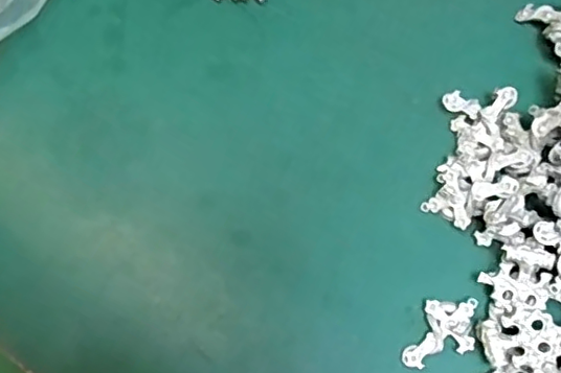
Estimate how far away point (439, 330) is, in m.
0.33
